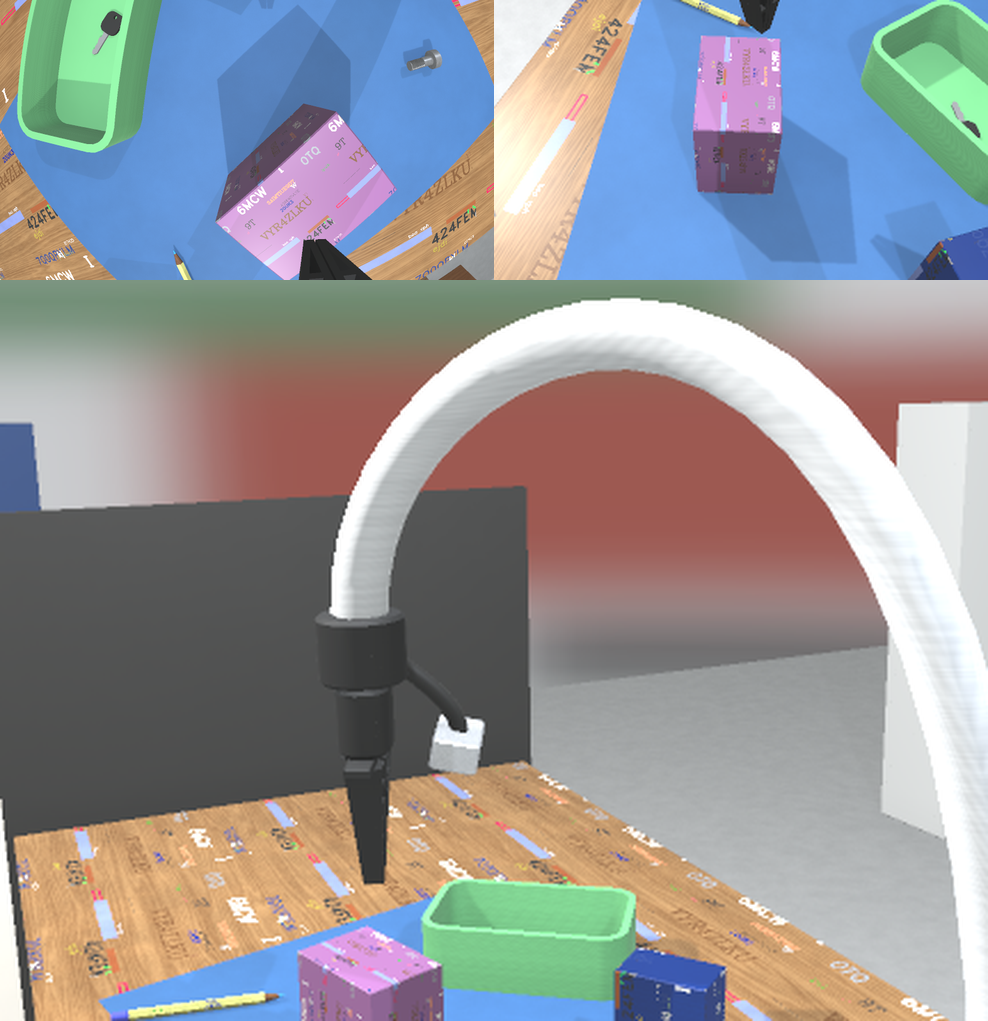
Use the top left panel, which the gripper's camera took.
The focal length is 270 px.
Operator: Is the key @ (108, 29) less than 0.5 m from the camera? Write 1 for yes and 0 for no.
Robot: 1
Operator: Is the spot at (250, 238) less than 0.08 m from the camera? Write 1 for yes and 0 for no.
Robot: 0
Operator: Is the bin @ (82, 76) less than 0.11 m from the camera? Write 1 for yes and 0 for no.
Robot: 0
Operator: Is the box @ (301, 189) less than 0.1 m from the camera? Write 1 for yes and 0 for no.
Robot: 0
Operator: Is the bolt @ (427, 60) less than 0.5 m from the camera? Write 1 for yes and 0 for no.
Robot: 1
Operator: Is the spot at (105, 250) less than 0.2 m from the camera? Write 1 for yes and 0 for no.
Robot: 0
